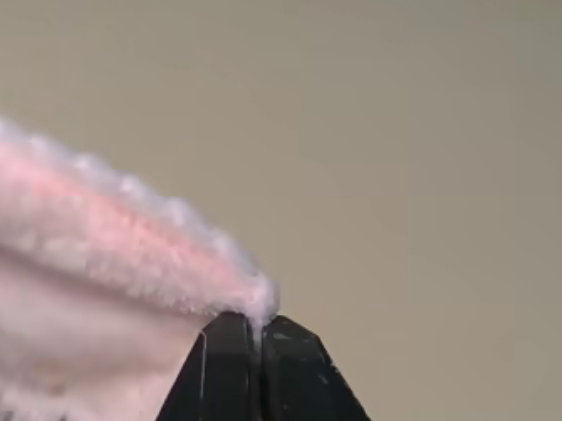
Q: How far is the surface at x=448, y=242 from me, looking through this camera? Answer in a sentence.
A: Relative to the camera, the surface at x=448, y=242 sits at a depth of 0.428 meters.
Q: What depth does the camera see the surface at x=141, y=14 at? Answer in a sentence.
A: Along the camera's viewing axis, the surface at x=141, y=14 is 0.667 meters out.
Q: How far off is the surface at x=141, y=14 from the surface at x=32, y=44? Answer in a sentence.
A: In the real scene, the surface at x=32, y=44 and the surface at x=141, y=14 are separated by 0.126 meters, point to point.
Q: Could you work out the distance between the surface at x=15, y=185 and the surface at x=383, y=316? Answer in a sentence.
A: Taking depth into account, the surface at x=15, y=185 and the surface at x=383, y=316 are 0.248 meters apart.
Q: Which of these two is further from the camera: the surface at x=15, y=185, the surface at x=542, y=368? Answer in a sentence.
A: Of the surface at x=15, y=185 and the surface at x=542, y=368, the one with the larger depth is the surface at x=542, y=368.
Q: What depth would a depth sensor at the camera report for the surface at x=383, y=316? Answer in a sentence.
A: The surface at x=383, y=316 sits 0.364 meters from the camera.
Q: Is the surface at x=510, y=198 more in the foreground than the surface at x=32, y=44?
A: Yep.
